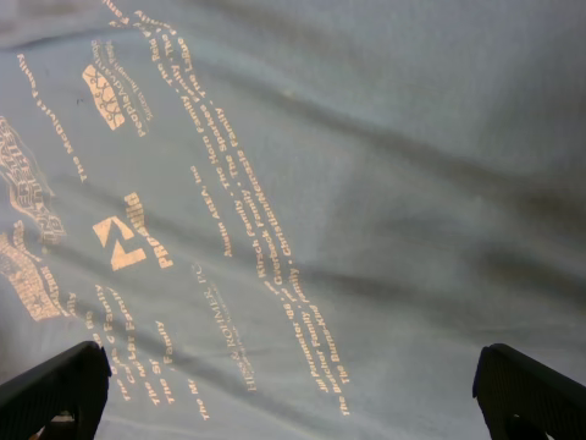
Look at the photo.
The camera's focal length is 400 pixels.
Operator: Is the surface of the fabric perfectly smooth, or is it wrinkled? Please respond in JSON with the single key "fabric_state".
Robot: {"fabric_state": "wrinkled"}
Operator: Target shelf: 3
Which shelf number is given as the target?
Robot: The target shelf is number 3.
Operator: the depth at the surface at column 277, row 80? No need to be exact.
Robot: 7 inches
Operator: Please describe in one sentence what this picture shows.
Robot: The picture shows a wrinkled, blue-grey fabric printed with pale orange names and logos on its left side, with two black gripper fingers visible at the lower edges.
Operator: Given the surface at column 141, row 402 and the printed text at column 222, row 281, return the one farther from the camera.
Robot: the surface at column 141, row 402
